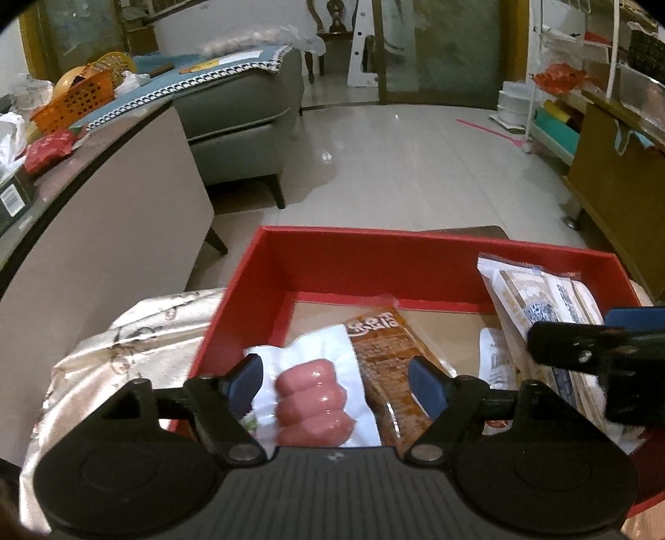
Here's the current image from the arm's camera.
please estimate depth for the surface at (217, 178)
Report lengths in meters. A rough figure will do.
I'd estimate 0.68 m.

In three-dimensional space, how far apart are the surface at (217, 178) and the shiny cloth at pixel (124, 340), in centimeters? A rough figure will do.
57 cm

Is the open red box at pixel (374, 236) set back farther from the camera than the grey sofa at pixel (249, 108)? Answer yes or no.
no

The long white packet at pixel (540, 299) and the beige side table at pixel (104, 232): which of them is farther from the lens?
That's the beige side table.

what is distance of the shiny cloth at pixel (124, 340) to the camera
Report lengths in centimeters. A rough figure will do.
About 21 cm from the camera.

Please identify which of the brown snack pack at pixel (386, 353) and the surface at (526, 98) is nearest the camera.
The brown snack pack at pixel (386, 353) is closest.

